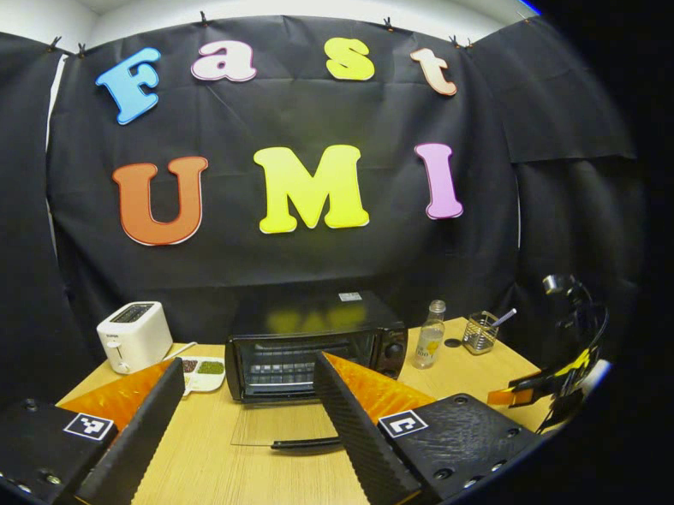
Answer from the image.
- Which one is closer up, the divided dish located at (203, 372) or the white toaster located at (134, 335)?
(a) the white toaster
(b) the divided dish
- (a) the white toaster
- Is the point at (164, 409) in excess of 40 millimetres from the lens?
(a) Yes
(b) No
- (a) Yes
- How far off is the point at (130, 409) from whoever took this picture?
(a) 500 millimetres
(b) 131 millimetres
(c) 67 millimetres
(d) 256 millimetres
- (c) 67 millimetres
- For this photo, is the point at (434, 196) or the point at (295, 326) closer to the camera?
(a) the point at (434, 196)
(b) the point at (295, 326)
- (b) the point at (295, 326)
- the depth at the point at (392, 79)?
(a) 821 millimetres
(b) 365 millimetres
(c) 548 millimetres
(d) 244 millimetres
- (a) 821 millimetres
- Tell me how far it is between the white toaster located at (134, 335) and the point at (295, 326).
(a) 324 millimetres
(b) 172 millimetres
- (a) 324 millimetres
